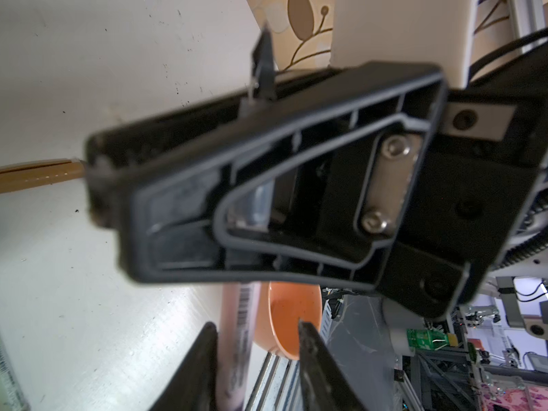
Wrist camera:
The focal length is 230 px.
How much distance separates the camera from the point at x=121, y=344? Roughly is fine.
19 centimetres
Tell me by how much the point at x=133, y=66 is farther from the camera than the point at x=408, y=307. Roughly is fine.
18 centimetres
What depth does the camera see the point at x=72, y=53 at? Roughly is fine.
21 centimetres
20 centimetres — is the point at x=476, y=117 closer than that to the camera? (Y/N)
Y
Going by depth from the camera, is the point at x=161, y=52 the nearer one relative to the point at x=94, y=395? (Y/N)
N
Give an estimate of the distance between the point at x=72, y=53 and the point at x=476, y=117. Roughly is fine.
31 centimetres
